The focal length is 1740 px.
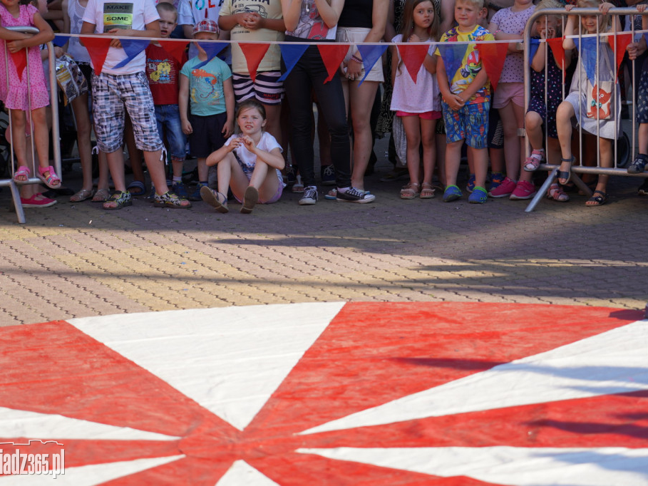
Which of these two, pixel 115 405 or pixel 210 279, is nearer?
pixel 115 405

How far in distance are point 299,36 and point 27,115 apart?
2.53 metres

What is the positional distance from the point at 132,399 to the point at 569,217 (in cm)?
755

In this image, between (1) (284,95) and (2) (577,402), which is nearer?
(2) (577,402)

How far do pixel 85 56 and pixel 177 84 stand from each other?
87 cm

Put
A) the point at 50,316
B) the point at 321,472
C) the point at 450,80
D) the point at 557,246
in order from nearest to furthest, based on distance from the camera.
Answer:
the point at 321,472
the point at 50,316
the point at 557,246
the point at 450,80

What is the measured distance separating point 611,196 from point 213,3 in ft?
13.5

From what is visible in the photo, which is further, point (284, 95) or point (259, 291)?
point (284, 95)

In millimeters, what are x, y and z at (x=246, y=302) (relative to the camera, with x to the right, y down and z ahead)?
(-426, 326, 9514)

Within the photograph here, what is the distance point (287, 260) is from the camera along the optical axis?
11.5 meters

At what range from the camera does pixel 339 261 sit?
37.3 ft

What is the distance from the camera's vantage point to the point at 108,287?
10.3 metres

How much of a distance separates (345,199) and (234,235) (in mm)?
2775

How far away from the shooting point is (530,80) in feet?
49.1

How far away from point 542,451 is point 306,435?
856 mm

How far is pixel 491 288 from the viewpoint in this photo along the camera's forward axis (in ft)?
31.9

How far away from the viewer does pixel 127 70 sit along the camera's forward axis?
48.8 feet

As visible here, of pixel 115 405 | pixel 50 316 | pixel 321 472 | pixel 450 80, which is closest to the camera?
pixel 321 472

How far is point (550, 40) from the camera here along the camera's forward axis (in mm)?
14486

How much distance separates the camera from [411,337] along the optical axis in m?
7.97

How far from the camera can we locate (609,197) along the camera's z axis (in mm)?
15287

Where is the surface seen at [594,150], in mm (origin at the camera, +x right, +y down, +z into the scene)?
(2366, -813, 15176)

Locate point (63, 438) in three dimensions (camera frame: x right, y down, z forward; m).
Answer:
(-0.90, 0.68, 6.00)
